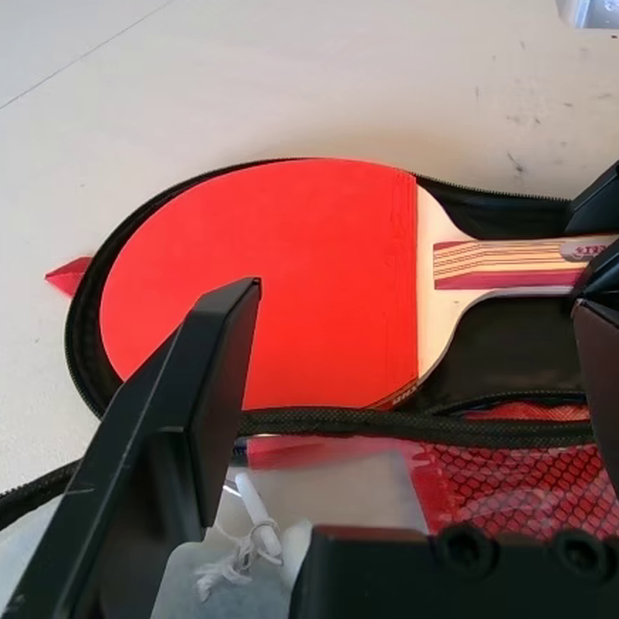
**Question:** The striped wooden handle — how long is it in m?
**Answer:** About 0.066 m.

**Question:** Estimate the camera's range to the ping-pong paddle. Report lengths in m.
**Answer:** About 0.256 m.

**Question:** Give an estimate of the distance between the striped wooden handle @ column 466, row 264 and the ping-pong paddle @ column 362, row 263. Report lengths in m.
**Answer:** About 0.046 m.

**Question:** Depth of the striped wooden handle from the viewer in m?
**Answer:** About 0.248 m.

